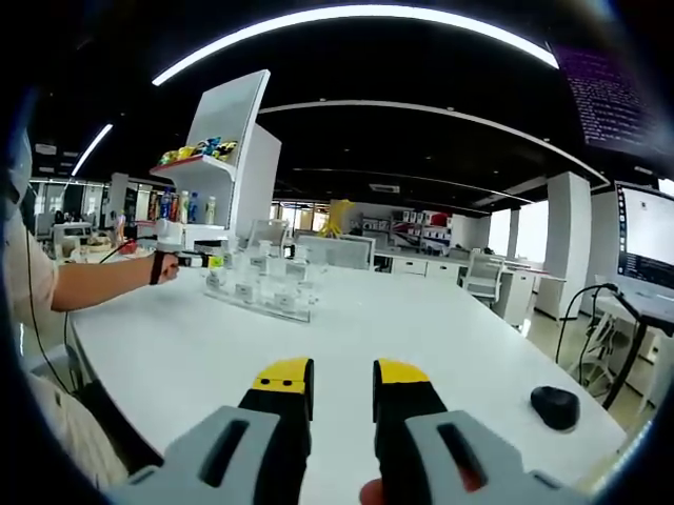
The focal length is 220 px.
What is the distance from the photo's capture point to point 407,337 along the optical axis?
0.436 meters

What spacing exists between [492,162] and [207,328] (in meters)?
4.794

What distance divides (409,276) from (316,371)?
3.379 feet

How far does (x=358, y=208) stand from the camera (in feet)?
18.029

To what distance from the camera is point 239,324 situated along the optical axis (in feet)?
1.290

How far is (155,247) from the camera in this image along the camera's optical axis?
1.187ft

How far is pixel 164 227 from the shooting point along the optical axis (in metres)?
0.366

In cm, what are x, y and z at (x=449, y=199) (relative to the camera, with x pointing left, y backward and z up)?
(-270.8, -523.7, 141.3)

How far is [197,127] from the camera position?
1.289 meters

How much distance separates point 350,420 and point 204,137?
1842 mm

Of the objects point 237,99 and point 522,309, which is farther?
point 522,309

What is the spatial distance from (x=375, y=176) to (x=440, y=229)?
210.0 centimetres

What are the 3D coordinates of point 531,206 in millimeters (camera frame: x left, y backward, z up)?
(-4653, -4024, 1171)

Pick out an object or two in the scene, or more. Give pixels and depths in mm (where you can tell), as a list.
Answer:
- rack (263, 289): 496 mm
- black mouse (554, 406)

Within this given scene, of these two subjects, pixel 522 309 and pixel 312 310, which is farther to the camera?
pixel 522 309

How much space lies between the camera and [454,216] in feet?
17.148

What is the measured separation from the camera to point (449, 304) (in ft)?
2.302

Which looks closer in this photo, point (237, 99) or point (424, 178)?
point (237, 99)
